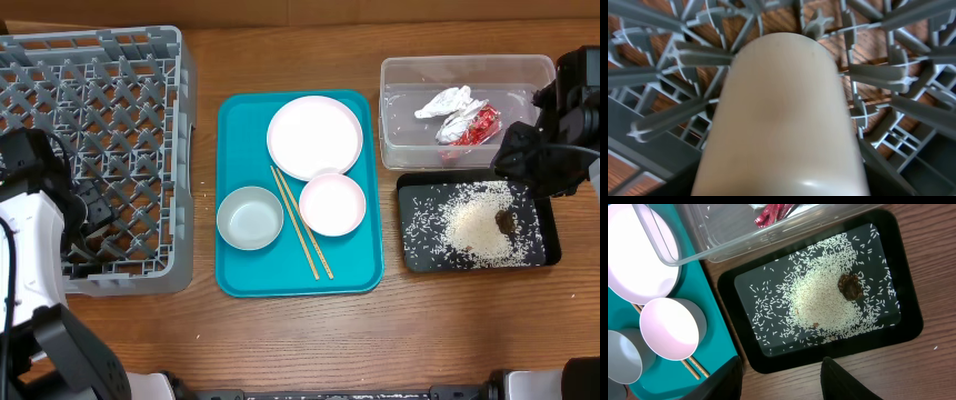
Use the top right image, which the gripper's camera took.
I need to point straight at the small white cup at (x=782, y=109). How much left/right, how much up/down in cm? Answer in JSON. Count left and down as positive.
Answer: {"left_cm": -0.1, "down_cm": -3.8}
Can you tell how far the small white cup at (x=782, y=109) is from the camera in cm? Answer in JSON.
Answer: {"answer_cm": 6.9}
